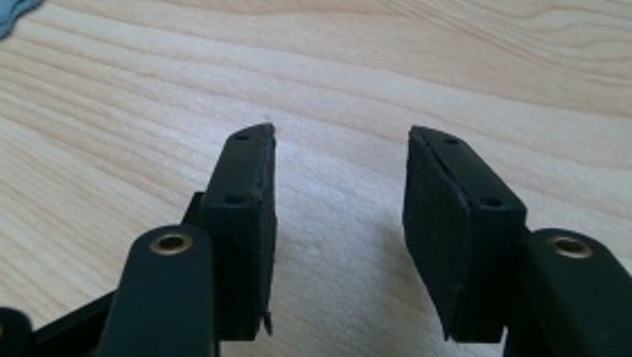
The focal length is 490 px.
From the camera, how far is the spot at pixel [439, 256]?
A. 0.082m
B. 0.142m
A
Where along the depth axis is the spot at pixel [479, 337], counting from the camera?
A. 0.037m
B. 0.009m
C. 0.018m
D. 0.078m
D
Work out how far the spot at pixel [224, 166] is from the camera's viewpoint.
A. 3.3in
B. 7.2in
A
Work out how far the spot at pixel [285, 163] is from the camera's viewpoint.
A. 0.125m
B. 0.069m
A
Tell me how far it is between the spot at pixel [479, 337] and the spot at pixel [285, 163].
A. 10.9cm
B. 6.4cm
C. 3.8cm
B
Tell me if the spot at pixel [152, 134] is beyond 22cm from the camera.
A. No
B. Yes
A
